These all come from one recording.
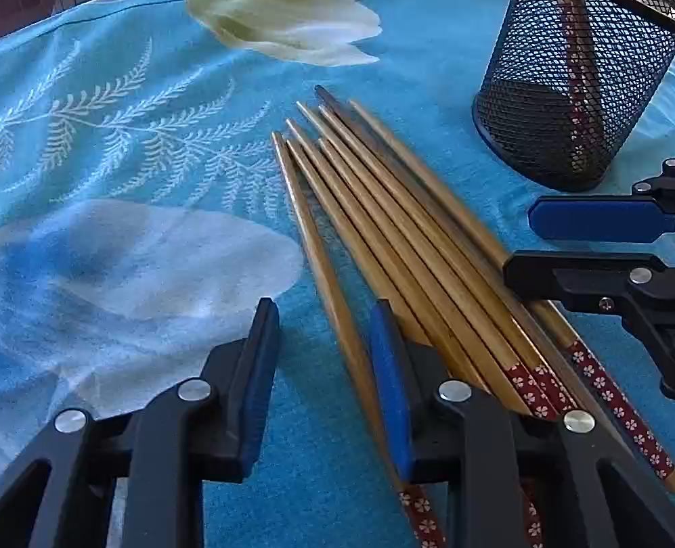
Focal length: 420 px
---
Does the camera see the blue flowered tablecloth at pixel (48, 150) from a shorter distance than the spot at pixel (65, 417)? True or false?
false
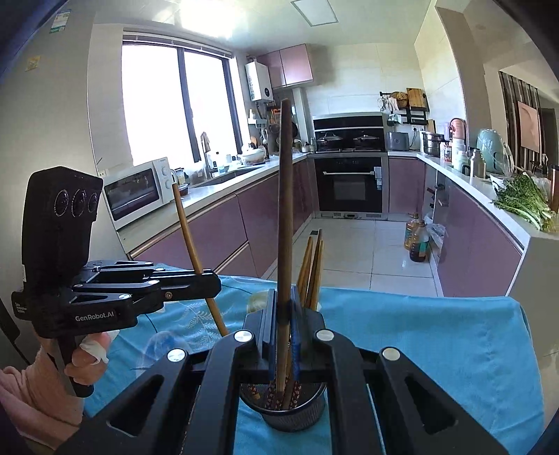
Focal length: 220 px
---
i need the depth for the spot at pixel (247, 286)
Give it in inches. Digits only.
16.6
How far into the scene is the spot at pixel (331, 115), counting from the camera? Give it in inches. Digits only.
89.9
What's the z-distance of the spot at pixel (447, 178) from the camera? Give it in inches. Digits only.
42.4
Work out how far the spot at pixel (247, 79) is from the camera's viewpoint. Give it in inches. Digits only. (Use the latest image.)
77.5
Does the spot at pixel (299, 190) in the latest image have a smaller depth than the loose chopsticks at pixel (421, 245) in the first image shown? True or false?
false
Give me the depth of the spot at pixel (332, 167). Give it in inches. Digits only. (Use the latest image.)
86.9
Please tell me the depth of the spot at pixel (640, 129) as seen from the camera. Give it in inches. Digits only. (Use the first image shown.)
8.1
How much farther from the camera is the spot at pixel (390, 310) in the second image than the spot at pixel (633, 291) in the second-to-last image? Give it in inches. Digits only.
8.0
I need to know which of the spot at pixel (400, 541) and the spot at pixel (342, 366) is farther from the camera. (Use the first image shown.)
spot at pixel (342, 366)
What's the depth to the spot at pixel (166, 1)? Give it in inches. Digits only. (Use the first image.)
8.1
